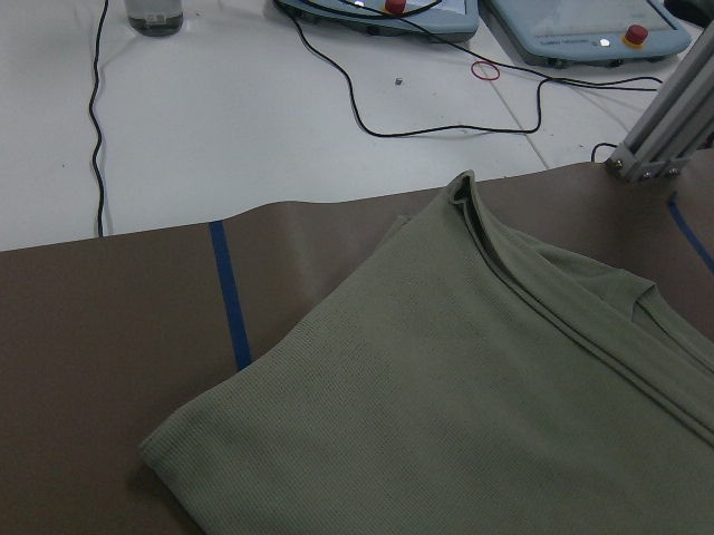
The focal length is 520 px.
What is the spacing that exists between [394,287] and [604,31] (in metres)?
0.64

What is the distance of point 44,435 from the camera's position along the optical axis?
0.968 feet

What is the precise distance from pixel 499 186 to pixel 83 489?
0.38 metres

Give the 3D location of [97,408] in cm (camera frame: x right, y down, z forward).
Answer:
(-15.4, 8.2, 30.7)

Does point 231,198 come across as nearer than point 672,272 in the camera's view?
No

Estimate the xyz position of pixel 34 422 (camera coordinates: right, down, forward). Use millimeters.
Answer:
(-187, 88, 298)

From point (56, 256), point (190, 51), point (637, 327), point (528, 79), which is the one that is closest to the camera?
point (56, 256)

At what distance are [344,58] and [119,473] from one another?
586mm

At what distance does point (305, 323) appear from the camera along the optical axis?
0.36 meters

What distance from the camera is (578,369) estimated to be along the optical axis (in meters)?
0.37

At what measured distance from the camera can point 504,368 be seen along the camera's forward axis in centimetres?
36.0

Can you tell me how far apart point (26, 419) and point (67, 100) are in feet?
1.40

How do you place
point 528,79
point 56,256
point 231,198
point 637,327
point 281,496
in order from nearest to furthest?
point 281,496 → point 56,256 → point 637,327 → point 231,198 → point 528,79

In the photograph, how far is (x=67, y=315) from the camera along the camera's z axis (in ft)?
1.10

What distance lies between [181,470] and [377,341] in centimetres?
14.6

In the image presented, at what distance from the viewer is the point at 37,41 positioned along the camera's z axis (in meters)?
0.64

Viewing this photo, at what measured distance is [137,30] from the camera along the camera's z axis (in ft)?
2.21

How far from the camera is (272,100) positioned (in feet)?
2.09

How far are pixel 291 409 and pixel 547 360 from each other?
18.3 cm

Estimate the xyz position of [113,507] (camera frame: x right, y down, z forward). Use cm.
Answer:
(-13.2, 12.9, 28.0)

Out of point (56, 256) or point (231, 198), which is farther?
point (231, 198)

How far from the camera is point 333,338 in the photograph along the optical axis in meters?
0.35

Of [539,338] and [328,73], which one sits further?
[328,73]
